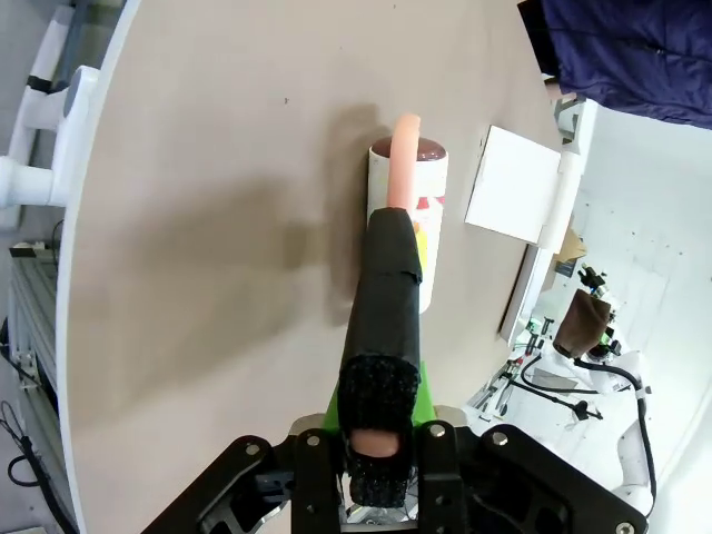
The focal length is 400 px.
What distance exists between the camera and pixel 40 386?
61.9 centimetres

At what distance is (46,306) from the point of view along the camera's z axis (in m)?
0.46

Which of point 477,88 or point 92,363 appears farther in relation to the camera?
point 477,88

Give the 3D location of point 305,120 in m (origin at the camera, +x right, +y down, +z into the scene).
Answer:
(-0.027, -0.076, 0.172)

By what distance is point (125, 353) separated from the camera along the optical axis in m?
0.13

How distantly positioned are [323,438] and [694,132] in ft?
14.69

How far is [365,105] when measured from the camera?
7.96 inches

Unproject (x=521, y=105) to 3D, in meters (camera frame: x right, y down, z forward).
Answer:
(0.194, -0.225, 0.433)

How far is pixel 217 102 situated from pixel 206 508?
0.13 metres

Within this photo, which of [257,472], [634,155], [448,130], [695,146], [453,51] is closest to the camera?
[257,472]

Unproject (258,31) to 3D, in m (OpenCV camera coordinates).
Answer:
(-0.041, -0.100, 0.131)

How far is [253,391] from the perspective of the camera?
0.687 ft

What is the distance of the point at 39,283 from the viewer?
1.686ft

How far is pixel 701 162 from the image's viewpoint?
283.0cm

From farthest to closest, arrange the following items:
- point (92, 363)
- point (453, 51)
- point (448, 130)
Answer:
point (448, 130) → point (453, 51) → point (92, 363)

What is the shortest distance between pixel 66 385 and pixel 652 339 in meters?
4.48

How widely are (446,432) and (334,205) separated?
143 mm

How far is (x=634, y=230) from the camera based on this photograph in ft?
11.30

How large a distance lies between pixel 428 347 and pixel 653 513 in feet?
14.73

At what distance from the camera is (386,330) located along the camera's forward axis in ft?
0.34

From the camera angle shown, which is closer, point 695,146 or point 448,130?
point 448,130

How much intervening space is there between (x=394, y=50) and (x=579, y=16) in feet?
1.65

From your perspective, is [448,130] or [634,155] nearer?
[448,130]
